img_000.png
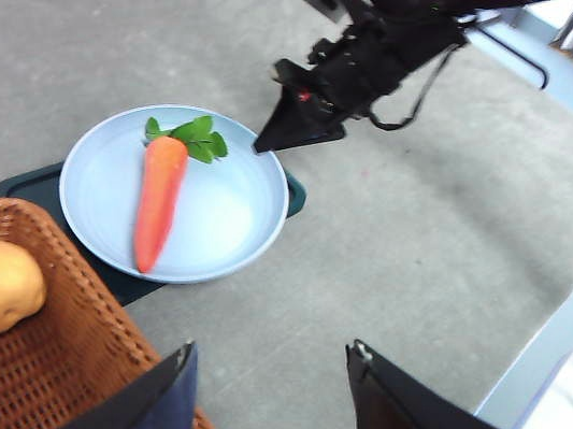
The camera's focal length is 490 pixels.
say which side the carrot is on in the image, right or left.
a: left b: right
a

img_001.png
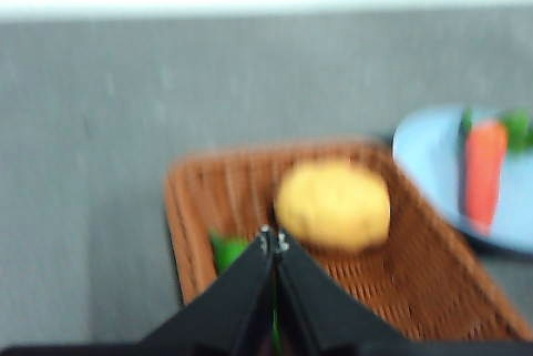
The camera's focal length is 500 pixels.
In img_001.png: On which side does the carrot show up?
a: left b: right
b

